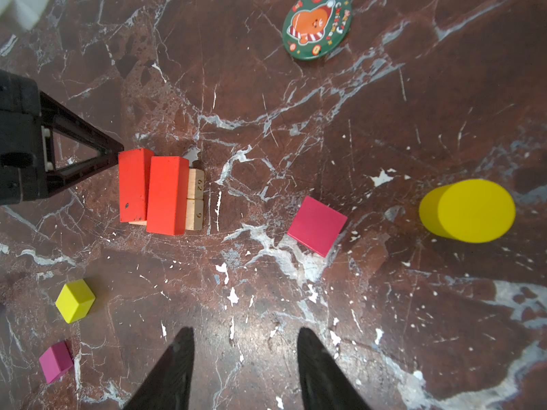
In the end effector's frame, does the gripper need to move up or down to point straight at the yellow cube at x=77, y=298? Down.
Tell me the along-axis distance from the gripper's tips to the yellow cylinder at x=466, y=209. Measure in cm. 4.1 cm.
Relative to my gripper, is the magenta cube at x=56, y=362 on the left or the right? Left.
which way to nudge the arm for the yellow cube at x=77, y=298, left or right Left.
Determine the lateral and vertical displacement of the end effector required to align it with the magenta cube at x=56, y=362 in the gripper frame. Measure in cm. Left 21.0 cm, down 17.9 cm.
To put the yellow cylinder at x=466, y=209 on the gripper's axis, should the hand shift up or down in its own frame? Up.
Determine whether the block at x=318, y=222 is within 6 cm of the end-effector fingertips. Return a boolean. False
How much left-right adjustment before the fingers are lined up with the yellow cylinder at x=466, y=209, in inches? Right 4.5 in.
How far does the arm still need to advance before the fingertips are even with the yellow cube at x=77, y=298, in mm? 120 mm.
